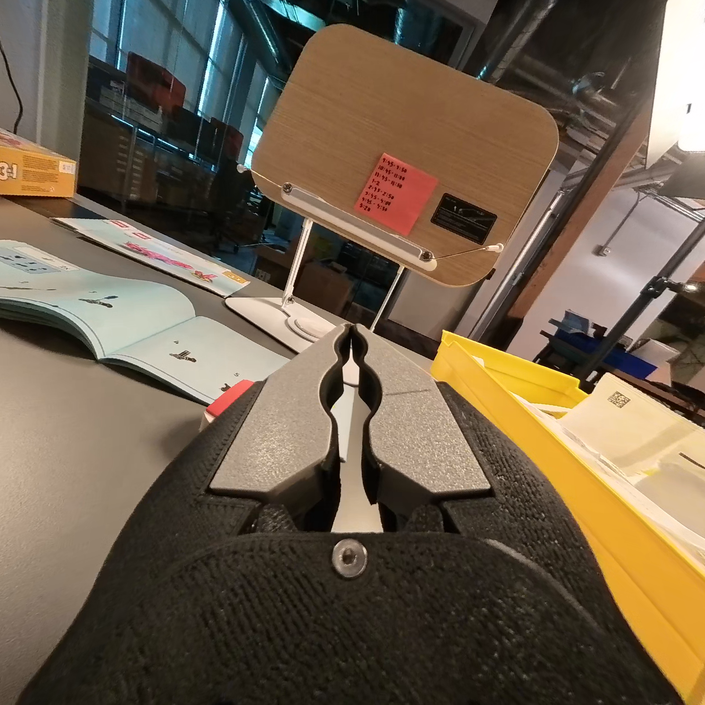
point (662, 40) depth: 41.7 centimeters.
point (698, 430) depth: 21.5 centimeters.
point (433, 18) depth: 275.7 centimeters.
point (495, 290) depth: 392.7 centimeters.
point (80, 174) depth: 284.6 centimeters.
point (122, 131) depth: 281.4 centimeters.
